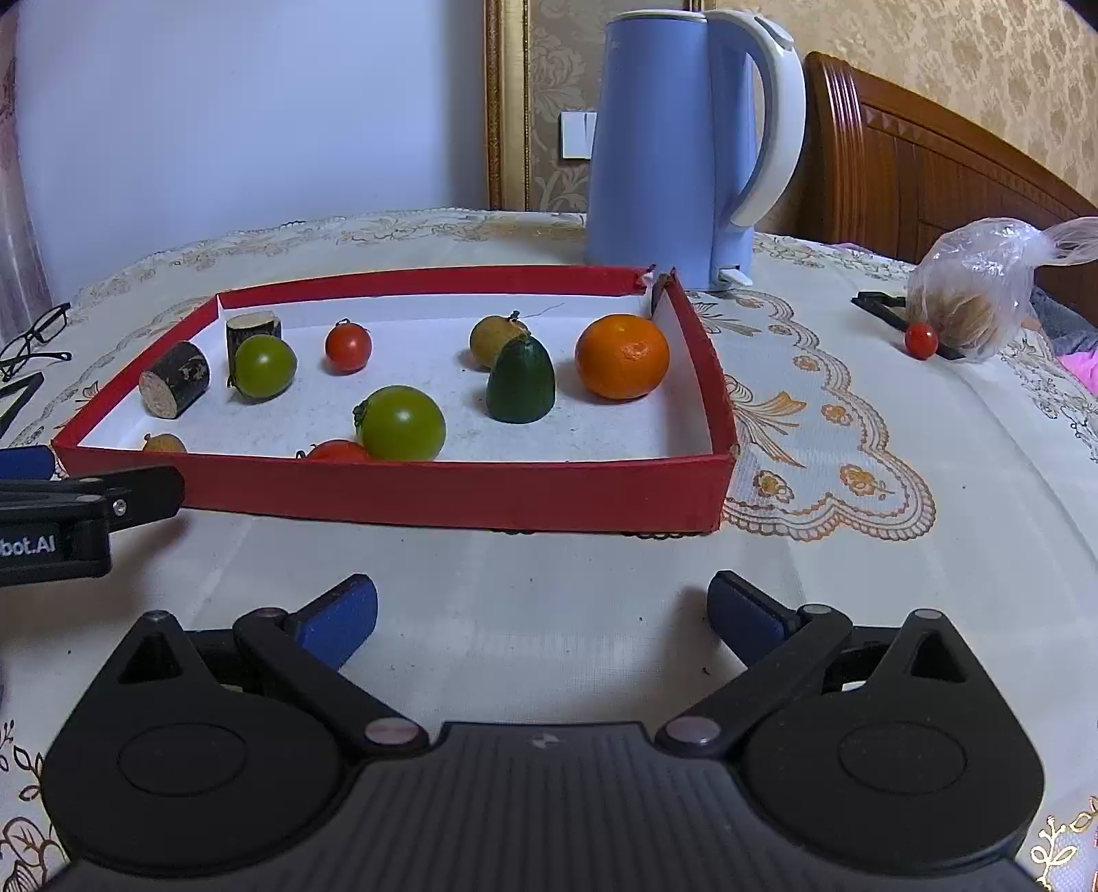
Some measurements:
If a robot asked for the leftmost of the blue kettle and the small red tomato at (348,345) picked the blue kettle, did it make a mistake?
Yes.

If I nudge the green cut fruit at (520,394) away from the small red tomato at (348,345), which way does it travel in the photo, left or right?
Right.

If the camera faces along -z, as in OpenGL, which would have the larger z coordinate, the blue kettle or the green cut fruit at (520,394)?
The green cut fruit.

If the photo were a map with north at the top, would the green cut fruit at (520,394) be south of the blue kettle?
Yes.

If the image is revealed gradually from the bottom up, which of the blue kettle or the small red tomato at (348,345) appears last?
The blue kettle.

